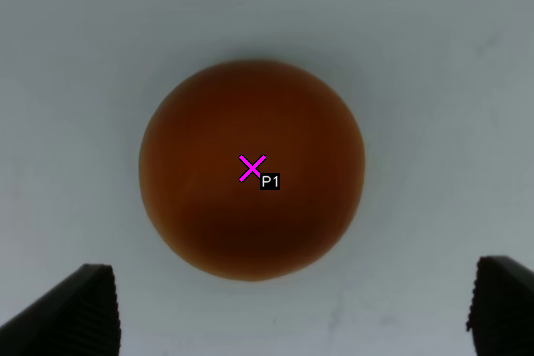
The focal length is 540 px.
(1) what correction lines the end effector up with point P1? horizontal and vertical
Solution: 1.1 cm left; 1.9 cm up
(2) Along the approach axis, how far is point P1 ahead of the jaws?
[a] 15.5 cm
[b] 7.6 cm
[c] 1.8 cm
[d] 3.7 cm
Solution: [c] 1.8 cm
